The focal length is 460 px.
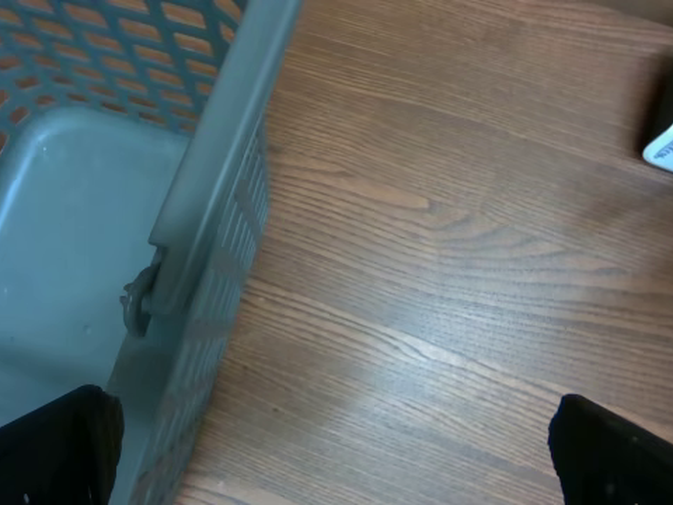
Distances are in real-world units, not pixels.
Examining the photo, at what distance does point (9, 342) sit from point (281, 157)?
278 mm

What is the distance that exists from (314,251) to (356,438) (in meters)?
0.16

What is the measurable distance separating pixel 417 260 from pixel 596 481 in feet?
1.07

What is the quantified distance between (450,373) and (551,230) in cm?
15.9

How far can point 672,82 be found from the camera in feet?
1.37

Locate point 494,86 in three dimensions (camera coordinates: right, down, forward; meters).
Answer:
(0.151, -0.159, 0.438)

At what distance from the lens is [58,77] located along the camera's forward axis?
1.181ft

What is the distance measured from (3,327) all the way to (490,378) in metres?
0.41

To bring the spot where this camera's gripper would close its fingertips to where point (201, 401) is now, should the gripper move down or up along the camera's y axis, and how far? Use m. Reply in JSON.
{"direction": "down", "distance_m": 0.078}

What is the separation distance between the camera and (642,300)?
0.40 m

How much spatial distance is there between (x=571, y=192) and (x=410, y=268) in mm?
166

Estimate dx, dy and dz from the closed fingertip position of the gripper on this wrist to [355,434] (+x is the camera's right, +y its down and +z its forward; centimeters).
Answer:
(1.8, 11.8, 28.6)

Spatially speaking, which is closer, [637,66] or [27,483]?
[27,483]

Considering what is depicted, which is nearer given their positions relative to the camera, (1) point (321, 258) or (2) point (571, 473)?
(2) point (571, 473)

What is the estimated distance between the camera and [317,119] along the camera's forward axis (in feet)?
1.41

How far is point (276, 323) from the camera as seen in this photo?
1.300 feet

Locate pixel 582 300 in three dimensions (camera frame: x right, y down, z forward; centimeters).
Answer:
(21.7, 4.3, 40.2)

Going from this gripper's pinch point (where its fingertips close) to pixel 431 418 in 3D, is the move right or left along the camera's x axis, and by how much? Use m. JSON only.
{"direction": "right", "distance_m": 0.082}

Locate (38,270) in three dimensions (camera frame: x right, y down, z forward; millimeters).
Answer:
(-252, 15, 380)

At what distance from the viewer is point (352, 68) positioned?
0.44 metres

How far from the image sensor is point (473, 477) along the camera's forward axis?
1.234 feet

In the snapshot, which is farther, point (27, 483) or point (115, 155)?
point (115, 155)

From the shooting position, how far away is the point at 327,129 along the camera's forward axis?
42.9 centimetres

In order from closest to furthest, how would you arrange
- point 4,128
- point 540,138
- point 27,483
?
1. point 27,483
2. point 4,128
3. point 540,138

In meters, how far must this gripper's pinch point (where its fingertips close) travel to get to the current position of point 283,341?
0.30

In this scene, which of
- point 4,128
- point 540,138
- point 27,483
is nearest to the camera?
point 27,483

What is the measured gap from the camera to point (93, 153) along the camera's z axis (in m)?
0.40
